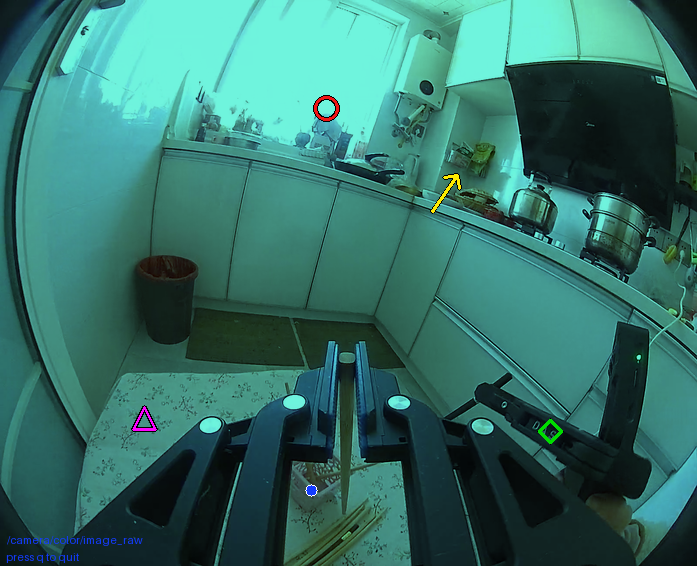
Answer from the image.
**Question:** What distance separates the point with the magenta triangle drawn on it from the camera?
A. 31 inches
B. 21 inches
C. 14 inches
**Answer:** C

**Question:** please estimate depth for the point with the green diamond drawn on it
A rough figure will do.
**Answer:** 4 inches.

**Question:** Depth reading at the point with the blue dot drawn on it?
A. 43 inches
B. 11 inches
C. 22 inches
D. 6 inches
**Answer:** B

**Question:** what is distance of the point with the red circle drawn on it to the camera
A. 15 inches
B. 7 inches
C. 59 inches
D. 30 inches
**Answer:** C

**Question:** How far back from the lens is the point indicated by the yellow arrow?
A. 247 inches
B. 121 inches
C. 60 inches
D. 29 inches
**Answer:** C

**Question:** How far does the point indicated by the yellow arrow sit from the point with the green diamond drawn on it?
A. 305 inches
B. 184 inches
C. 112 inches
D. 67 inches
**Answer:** D

